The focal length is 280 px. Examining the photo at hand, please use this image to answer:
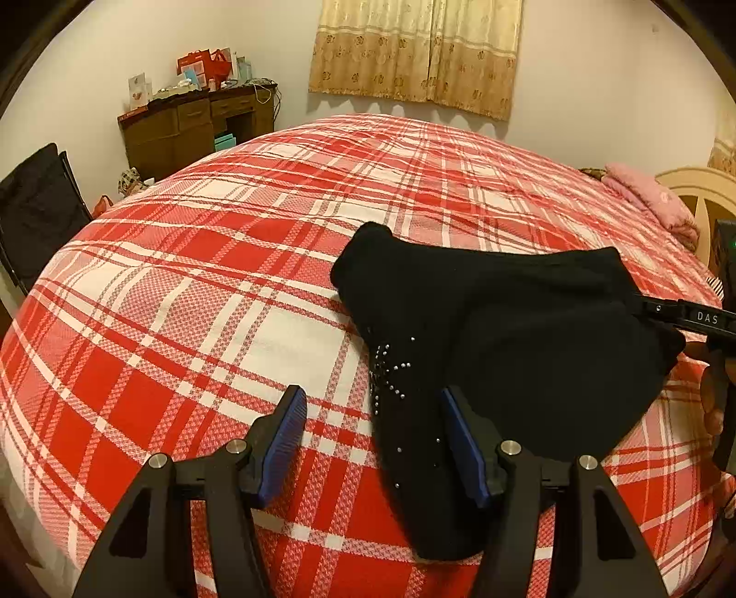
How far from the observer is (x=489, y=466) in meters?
0.069

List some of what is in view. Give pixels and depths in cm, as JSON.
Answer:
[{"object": "bed", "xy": [193, 295], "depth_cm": 14.5}]

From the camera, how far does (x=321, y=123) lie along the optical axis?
29.55 inches

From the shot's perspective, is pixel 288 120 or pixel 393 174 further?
pixel 288 120

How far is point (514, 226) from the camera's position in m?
0.297

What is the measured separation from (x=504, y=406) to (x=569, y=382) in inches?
1.78

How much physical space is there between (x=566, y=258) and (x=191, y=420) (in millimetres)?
278

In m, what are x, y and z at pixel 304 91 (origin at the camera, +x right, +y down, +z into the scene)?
(-0.534, -1.846, 1.722)

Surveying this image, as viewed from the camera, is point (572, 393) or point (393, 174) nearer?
point (572, 393)

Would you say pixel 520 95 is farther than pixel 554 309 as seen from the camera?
Yes

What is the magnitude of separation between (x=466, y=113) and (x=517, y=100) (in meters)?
0.439

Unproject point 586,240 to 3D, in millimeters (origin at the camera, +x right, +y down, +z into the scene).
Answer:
(322, -114, 320)

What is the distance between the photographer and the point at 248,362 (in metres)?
0.129

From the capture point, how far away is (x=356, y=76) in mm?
1547

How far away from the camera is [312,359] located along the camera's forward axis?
13.8 cm

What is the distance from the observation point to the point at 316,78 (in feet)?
5.201

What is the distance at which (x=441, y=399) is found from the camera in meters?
0.109

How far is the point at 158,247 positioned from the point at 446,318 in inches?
8.38
